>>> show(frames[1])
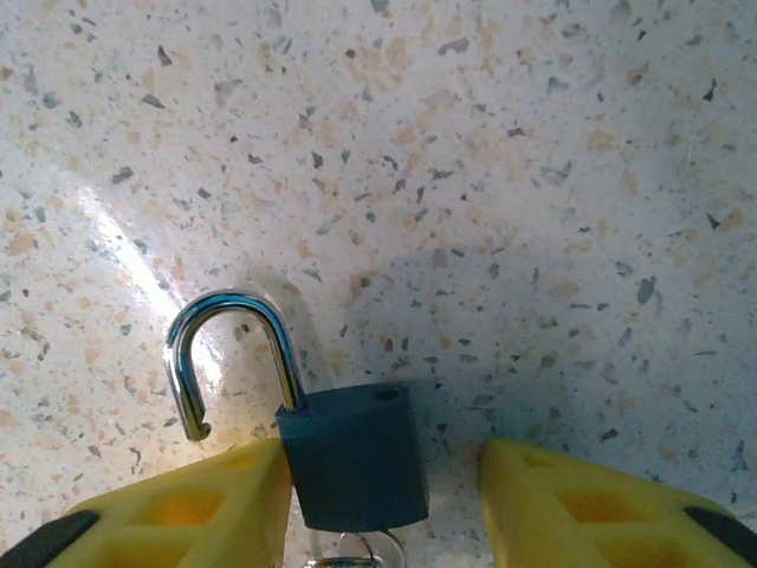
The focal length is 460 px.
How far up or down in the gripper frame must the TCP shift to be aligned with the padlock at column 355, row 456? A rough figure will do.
up 1 cm
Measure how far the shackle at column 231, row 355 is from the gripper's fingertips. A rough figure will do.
4 cm
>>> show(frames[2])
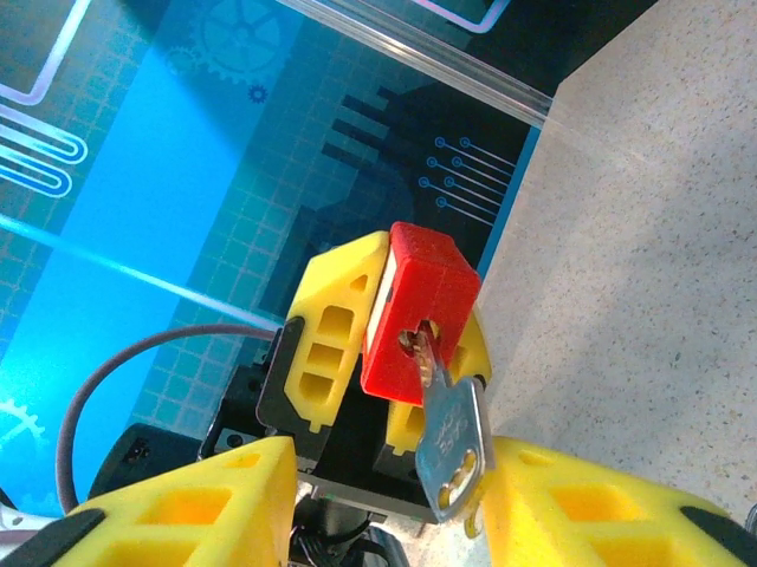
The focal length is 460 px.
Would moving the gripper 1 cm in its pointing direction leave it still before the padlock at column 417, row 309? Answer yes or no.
yes
